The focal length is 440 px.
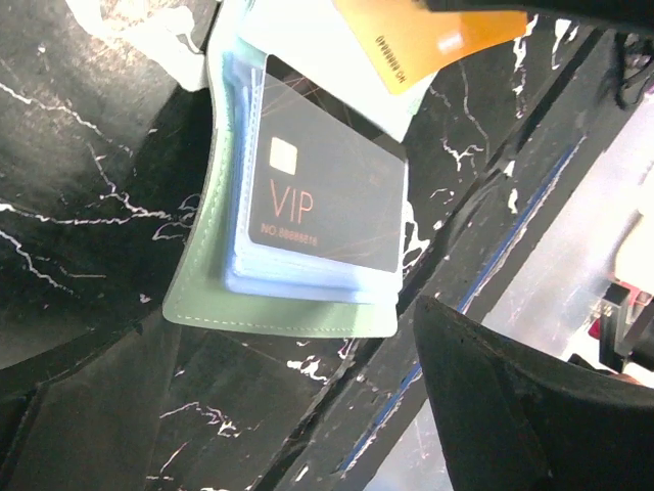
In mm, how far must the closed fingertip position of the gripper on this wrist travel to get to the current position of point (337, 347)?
106

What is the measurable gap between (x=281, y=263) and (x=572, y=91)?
0.903ft

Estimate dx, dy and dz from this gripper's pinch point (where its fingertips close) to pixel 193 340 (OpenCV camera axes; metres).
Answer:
(-0.042, 0.018, 0.023)

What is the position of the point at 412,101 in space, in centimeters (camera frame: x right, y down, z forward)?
(3.7, -6.3, 19.7)

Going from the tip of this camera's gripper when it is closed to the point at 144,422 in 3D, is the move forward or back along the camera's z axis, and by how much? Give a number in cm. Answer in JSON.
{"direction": "back", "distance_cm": 3.5}

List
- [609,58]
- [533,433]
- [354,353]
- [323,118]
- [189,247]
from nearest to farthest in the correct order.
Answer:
1. [533,433]
2. [189,247]
3. [323,118]
4. [354,353]
5. [609,58]

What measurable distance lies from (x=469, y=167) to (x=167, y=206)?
184 millimetres

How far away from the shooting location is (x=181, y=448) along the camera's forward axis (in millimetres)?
194

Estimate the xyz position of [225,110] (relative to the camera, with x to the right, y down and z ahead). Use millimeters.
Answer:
(-29, -38, 122)

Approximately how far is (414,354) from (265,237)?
0.733 feet

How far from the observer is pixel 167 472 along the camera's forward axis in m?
0.195

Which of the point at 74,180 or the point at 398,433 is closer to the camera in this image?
the point at 74,180

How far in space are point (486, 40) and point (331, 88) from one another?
61 millimetres

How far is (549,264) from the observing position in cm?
44.3

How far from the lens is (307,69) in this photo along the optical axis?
0.149 meters

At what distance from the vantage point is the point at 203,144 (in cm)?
14.0

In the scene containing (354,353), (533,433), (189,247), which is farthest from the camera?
(354,353)

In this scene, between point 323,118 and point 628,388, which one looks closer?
point 628,388

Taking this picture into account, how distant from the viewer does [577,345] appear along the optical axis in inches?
29.12

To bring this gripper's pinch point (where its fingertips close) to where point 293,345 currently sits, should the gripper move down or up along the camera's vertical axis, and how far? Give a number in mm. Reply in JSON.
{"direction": "down", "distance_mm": 30}

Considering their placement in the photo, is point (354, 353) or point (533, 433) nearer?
point (533, 433)

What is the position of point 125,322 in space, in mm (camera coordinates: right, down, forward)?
(-52, 20, 109)

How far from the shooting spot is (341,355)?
0.255 m

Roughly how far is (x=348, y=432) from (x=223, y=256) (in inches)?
8.80

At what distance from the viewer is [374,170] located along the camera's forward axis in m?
0.172

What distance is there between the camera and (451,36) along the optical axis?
0.538 feet
